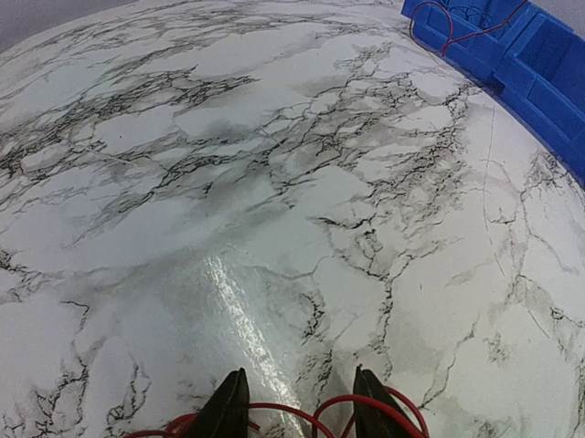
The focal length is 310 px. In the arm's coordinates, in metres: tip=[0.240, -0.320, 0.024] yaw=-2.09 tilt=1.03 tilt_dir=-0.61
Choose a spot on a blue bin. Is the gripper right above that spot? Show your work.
Blue bin: pixel (551, 86)
Going straight down, the gripper lands at: (294, 388)
Gap right in the image: about 0.246 m
Gap up in the image: about 0.221 m
Image right, in the arm's axes = (cos(yaw), sin(yaw)) = (cos(-2.09), sin(-2.09)) = (-0.496, -0.868)
Image up, in the arm's axes = (-sin(yaw), cos(yaw)) = (0.868, -0.496)
Move = gap right * image right + gap up * image up = 0.246 * (-0.496, -0.868) + 0.221 * (0.868, -0.496) = (0.070, -0.323) m
Goal = tip + move = (0.240, -0.320) + (0.070, -0.323) = (0.310, -0.643) m
Length of the move = sqrt(0.070^2 + (-0.323)^2) = 0.330 m
Lined up (within 0.02 m)? 0.330 >= 0.02, so no
